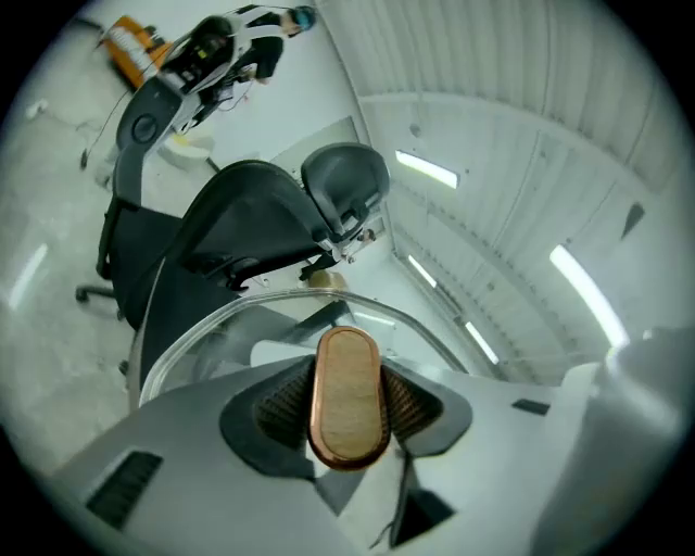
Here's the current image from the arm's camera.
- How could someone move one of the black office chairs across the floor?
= Push it by its backrest
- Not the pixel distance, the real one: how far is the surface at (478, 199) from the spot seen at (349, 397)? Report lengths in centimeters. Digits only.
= 264.8
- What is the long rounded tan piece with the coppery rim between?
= The two dark ridged gripper pads
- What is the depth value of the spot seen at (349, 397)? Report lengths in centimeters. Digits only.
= 7.4
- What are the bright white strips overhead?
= They are ceiling lights.
